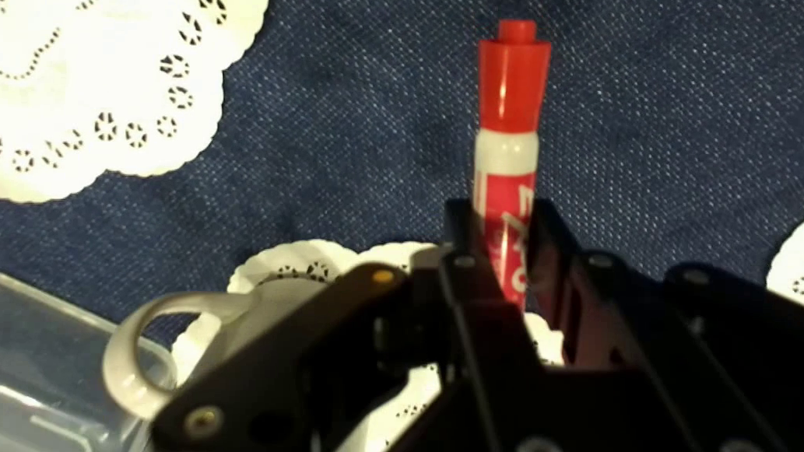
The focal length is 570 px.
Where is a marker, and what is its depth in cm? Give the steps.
Pixel: (515, 57)
Opposite edges: (475, 159), (536, 165)
Span in pixels = √((536 − 475)² + (165 − 159)²) = 61 px
Physical span ≈ 1.6 cm
Distance = focal length × physical span ÷ span in pixels = 570 × 1.6 ÷ 61 = 15.0 cm
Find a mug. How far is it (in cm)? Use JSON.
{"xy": [249, 313], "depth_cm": 27.1}
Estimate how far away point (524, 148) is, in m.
0.151
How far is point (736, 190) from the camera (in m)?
0.271
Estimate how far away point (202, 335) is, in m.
0.320
